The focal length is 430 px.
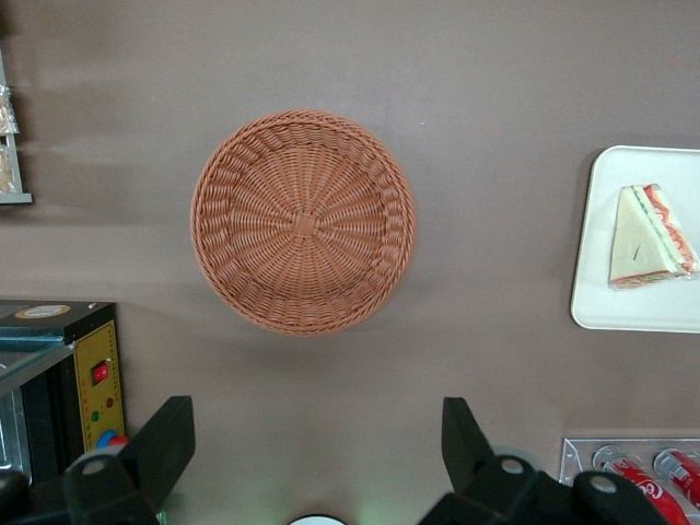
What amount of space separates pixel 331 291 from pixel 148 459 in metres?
0.498

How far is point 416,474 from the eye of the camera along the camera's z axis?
686 mm

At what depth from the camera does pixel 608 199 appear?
23.71 inches

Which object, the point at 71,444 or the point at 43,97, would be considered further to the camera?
the point at 43,97

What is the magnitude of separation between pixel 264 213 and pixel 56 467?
409 millimetres

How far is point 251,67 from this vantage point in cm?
56.5

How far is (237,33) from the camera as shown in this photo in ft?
1.826

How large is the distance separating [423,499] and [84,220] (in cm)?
67.8

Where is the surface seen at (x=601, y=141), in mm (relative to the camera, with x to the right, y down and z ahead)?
(347, -177, 589)

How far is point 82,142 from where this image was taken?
582 mm

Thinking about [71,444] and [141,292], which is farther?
[141,292]

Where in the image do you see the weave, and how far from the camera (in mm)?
[302,221], 596 mm

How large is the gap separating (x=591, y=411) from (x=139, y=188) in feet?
2.498

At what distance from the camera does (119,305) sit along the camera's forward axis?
0.627 m

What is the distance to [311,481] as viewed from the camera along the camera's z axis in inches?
27.05

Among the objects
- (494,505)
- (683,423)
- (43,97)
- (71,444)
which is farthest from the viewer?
(683,423)

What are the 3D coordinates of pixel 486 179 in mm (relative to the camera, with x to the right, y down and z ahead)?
(188, -125, 597)

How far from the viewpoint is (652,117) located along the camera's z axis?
1.914 ft
